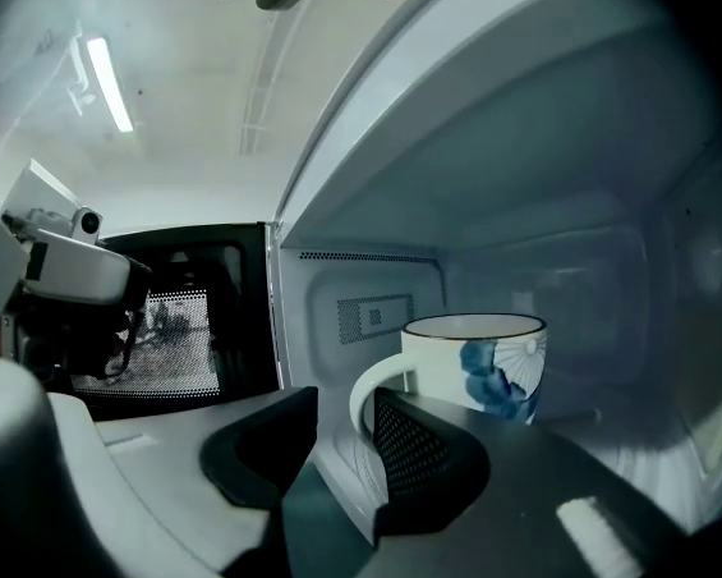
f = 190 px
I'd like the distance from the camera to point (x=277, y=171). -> About 2.78 m
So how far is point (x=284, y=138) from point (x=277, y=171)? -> About 0.55 m
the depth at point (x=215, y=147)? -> About 2.17 m
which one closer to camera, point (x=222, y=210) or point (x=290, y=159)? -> Point (x=222, y=210)
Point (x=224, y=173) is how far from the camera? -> About 2.34 m
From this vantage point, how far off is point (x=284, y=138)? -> About 2.49 m
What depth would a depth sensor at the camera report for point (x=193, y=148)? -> About 1.99 m
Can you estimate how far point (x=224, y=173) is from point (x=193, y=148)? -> About 0.69 m
